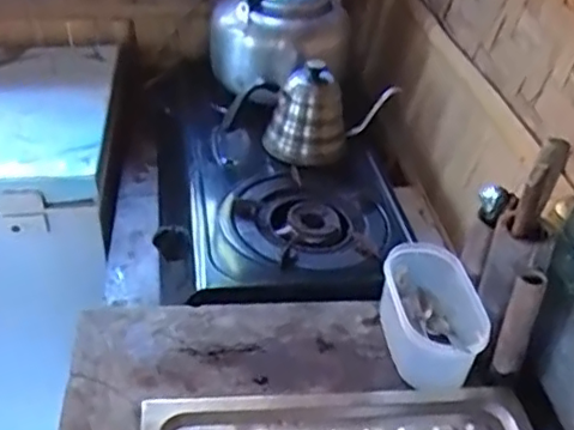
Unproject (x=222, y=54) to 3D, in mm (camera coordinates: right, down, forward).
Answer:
(-118, -292, 1236)

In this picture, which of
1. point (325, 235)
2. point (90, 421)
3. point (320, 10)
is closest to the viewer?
point (90, 421)

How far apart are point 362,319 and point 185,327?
0.215 meters

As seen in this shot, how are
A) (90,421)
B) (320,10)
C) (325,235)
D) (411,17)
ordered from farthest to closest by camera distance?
1. (411,17)
2. (320,10)
3. (325,235)
4. (90,421)

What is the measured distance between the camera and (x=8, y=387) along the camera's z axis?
1.434 meters

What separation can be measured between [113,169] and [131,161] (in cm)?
3.9

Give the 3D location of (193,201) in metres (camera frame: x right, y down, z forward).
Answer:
(-0.146, -0.021, 1.059)

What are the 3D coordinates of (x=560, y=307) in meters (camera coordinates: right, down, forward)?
(0.300, 0.101, 0.754)

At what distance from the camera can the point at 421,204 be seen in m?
1.173

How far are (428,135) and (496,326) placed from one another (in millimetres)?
568

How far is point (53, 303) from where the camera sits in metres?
1.284

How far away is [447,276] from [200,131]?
0.542m

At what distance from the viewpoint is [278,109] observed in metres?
1.128

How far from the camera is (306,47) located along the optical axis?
4.017ft

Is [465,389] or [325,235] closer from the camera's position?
[465,389]

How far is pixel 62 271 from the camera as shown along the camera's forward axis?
122.8 centimetres

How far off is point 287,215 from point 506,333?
0.390 m

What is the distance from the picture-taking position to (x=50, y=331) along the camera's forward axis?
1.344 m

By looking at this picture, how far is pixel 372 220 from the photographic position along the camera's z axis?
103.8cm

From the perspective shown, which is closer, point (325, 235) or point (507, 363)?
point (507, 363)

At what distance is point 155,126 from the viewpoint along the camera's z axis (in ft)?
4.313

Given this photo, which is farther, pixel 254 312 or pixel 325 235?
pixel 325 235

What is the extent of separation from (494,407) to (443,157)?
527 millimetres
